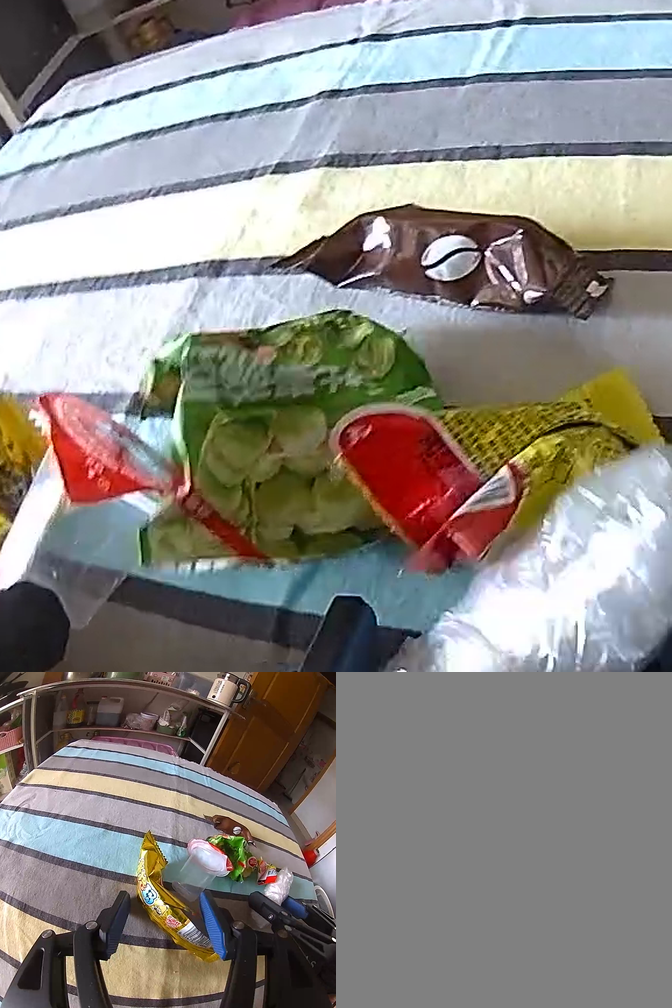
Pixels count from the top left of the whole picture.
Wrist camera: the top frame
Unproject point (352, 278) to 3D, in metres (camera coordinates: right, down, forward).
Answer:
(0.004, -0.015, 0.187)

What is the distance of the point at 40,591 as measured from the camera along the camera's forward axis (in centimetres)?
13.4

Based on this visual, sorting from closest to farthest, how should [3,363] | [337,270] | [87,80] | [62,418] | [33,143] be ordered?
1. [62,418]
2. [337,270]
3. [3,363]
4. [33,143]
5. [87,80]

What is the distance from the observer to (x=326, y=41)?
33.3 centimetres

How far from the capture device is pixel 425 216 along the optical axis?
0.580 feet

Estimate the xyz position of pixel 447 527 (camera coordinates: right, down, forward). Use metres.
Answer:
(0.018, 0.031, 0.111)

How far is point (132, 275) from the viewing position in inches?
9.76

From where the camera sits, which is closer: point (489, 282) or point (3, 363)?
point (489, 282)

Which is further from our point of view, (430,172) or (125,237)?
(125,237)

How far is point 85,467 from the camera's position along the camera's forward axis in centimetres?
13.1

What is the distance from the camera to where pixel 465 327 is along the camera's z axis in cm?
17.3

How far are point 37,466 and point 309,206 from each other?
11.7cm

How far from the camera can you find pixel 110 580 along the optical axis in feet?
0.521

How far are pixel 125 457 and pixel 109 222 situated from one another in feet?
0.573

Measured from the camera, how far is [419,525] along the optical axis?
0.114 metres

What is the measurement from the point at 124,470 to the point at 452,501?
61 millimetres

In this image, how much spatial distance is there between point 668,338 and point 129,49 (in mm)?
1273
